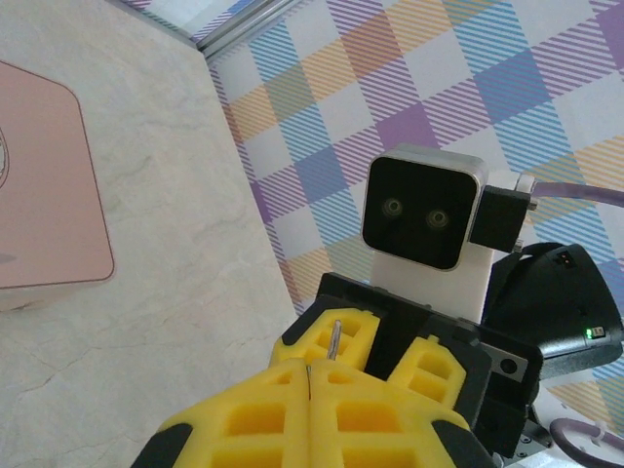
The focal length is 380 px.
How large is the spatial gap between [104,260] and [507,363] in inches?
11.17

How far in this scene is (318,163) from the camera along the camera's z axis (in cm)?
75.1

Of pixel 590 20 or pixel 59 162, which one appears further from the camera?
pixel 590 20

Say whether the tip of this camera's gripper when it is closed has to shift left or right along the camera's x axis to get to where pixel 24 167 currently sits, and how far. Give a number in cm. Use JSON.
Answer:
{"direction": "left", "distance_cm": 20.2}

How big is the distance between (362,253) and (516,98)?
0.365 meters

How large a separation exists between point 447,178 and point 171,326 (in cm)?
39.6

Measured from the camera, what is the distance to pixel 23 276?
245 millimetres

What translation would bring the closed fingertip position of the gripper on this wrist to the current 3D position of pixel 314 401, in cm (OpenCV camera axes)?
(0.1, -0.5, -2.4)

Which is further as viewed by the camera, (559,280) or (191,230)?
(191,230)

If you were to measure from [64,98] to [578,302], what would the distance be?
15.63 inches

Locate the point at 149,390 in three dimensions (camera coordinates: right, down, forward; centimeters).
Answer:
(-16.3, 16.1, 39.4)

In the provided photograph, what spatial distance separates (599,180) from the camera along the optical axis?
58.3 centimetres

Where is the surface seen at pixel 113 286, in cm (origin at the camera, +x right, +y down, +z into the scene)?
(-20.3, 5.3, 40.0)

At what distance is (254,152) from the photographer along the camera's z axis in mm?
800

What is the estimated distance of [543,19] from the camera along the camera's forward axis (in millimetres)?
591

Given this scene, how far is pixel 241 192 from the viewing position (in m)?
0.700

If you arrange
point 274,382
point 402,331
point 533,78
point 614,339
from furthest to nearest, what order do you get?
point 533,78 → point 614,339 → point 402,331 → point 274,382

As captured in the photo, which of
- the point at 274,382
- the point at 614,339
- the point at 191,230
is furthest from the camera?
the point at 191,230

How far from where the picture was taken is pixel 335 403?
0.068 metres

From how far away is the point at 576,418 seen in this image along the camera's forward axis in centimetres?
29.0

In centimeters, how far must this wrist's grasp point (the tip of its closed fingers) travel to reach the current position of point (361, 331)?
4.6

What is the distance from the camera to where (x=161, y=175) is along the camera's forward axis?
0.523 meters

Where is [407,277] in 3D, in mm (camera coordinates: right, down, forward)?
(45, 19, 170)

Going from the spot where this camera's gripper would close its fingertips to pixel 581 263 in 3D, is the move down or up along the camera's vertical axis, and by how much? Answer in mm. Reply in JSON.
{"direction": "up", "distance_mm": 20}

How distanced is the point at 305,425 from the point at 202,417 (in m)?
0.017

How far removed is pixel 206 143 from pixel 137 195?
211 millimetres

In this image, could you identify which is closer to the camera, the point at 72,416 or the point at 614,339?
the point at 614,339
